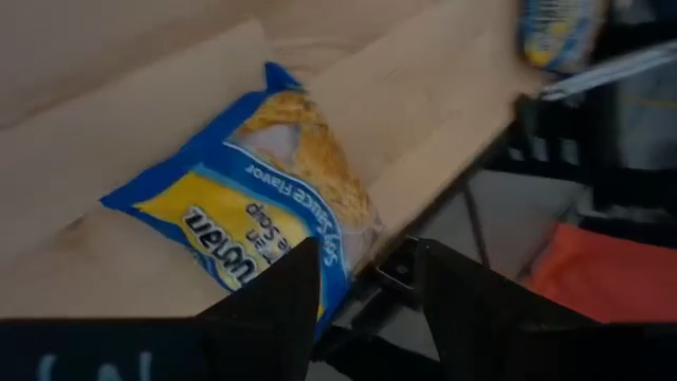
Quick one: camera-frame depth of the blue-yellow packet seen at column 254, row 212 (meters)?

0.177 m.

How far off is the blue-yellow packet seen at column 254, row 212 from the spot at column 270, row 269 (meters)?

0.102 m.

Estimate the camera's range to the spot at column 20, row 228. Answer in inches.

6.1 in.

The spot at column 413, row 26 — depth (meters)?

0.273 m.

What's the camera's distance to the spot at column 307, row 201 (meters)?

0.193 m.

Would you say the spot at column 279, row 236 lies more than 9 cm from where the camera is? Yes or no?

Yes.

